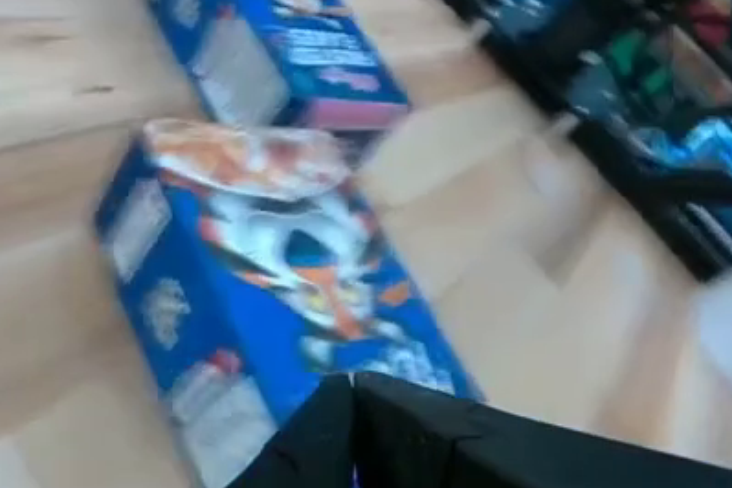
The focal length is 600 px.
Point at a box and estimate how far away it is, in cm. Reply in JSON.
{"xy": [272, 298], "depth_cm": 14.3}
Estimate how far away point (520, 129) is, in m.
0.499
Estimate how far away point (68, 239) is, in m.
0.185
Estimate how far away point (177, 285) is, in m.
0.148
